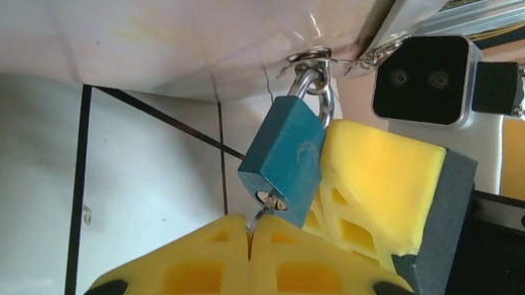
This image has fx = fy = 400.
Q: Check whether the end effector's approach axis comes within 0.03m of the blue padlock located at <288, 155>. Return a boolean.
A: true
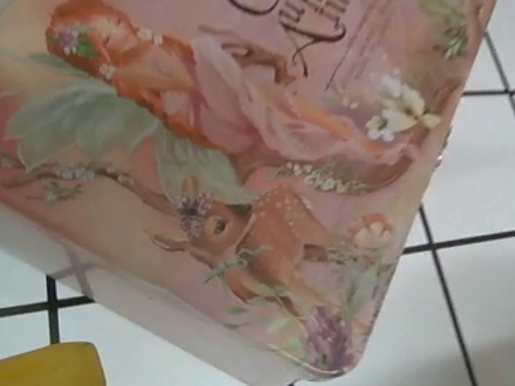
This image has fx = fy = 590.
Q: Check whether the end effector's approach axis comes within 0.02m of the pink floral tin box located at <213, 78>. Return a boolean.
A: false
